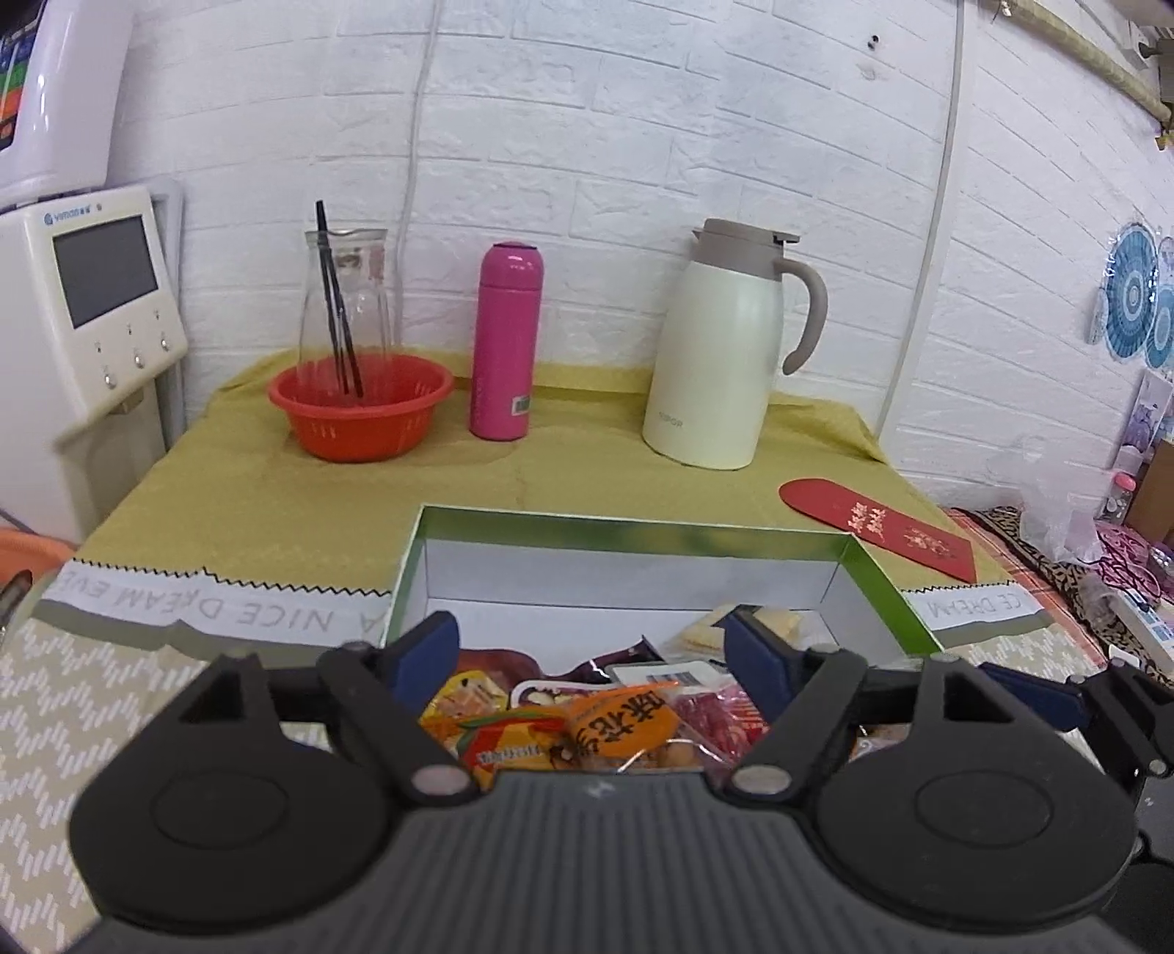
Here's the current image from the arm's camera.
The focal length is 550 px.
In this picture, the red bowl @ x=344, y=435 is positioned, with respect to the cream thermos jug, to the left.
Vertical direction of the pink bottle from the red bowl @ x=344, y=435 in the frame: up
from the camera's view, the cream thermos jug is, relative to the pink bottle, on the right.
